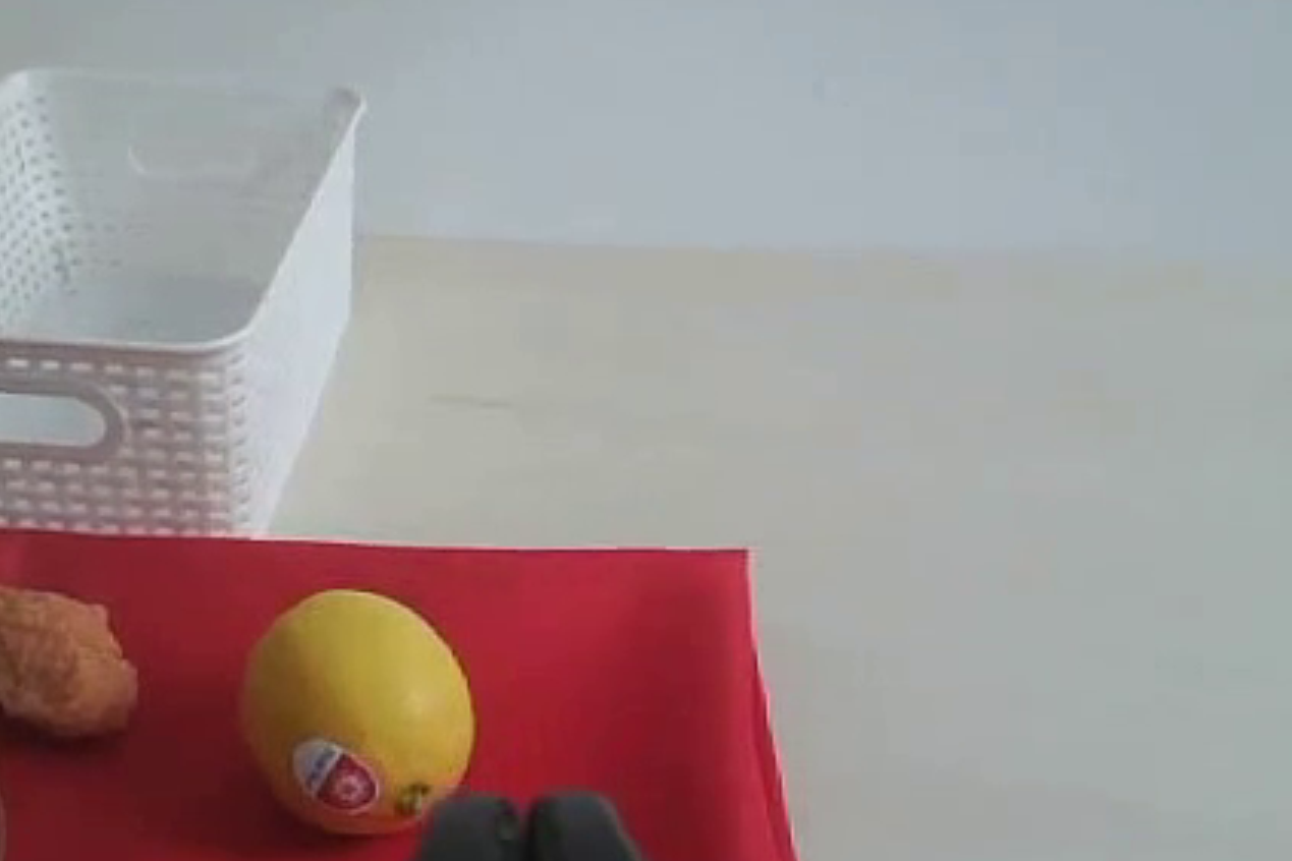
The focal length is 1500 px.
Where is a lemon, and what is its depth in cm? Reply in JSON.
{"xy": [358, 706], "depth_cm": 36.4}
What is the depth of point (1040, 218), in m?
0.667
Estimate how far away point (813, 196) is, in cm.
66.7
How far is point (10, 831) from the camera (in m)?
0.388
